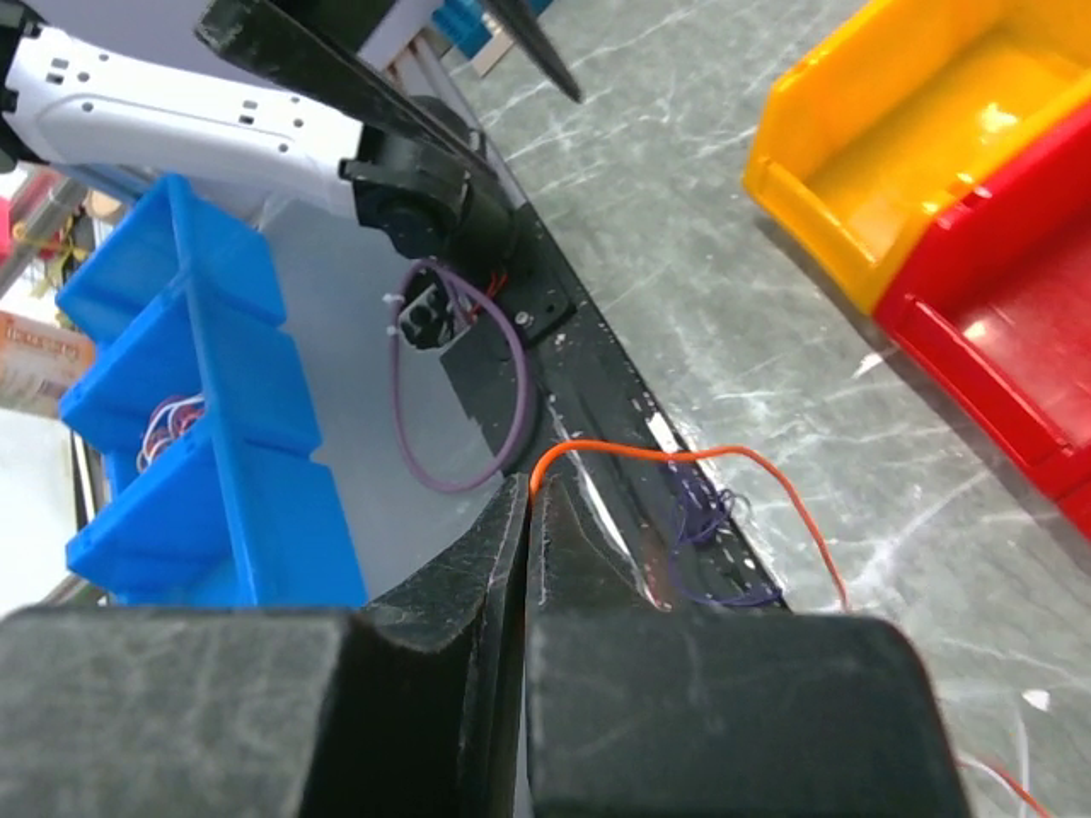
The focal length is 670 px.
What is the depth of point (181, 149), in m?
0.406
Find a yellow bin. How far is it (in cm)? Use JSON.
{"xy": [926, 92], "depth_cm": 39.6}
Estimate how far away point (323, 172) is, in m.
0.408
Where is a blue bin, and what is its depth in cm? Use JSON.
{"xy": [232, 520], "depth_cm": 43.6}
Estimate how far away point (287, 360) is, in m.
0.613
